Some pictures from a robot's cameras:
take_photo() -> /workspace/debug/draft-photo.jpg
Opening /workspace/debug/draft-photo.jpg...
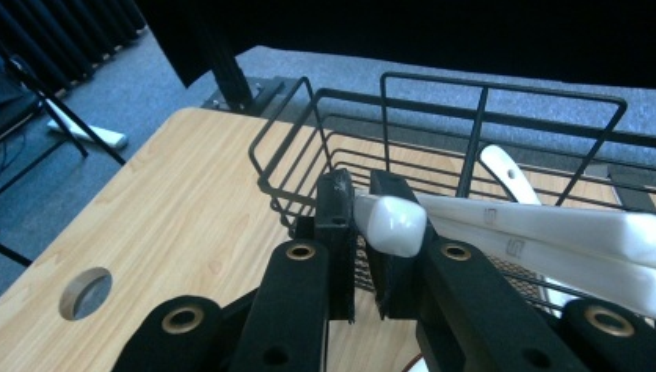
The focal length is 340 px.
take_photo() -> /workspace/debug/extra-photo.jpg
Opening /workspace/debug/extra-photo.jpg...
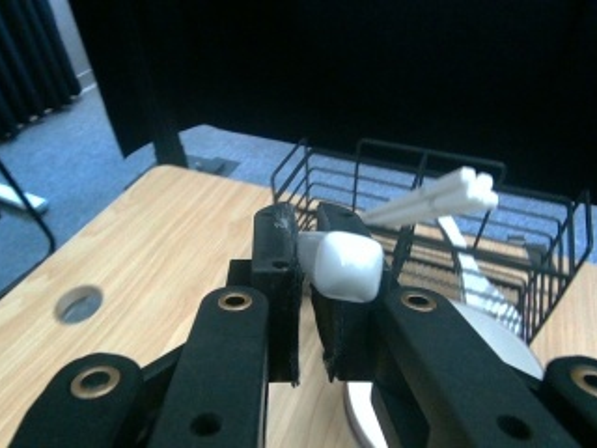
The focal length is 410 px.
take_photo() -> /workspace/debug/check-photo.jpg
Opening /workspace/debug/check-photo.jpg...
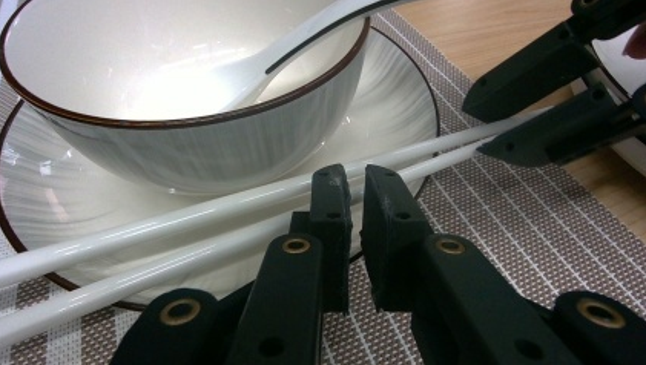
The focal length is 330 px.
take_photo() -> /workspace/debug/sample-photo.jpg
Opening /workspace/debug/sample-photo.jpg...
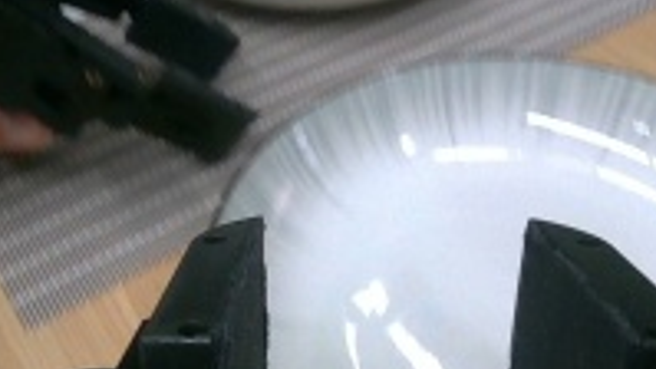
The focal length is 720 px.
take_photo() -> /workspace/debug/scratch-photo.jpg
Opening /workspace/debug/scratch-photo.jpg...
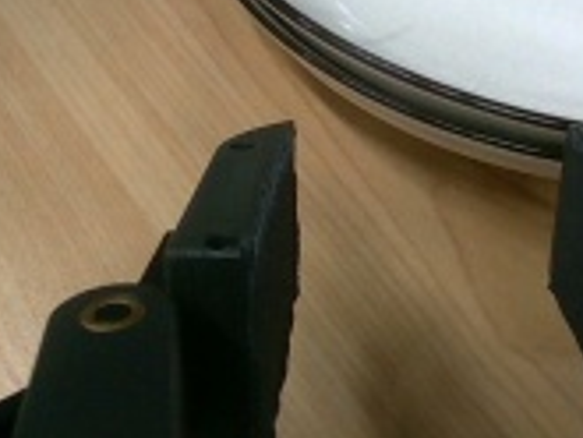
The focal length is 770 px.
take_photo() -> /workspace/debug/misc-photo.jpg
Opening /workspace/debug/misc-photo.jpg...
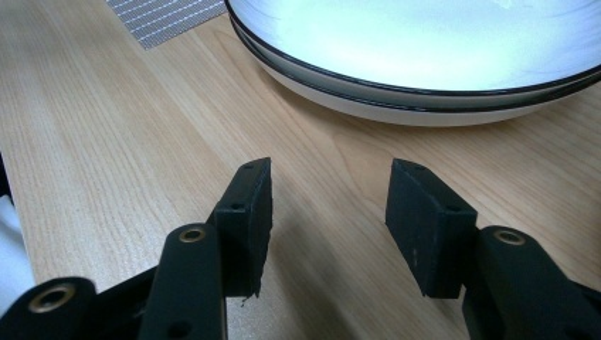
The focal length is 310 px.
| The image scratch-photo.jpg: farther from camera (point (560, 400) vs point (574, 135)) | point (560, 400) |
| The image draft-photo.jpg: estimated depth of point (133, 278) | 0.310 meters |
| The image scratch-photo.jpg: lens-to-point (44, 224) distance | 0.153 meters |
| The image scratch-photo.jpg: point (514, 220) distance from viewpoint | 0.140 meters |
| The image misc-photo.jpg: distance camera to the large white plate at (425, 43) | 0.153 meters |
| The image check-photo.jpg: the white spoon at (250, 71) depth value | 0.130 meters |
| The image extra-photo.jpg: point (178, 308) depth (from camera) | 0.396 meters |
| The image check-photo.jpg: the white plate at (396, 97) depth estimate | 0.167 meters |
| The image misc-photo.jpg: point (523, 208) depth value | 0.112 meters |
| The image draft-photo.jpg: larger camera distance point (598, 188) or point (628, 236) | point (598, 188) |
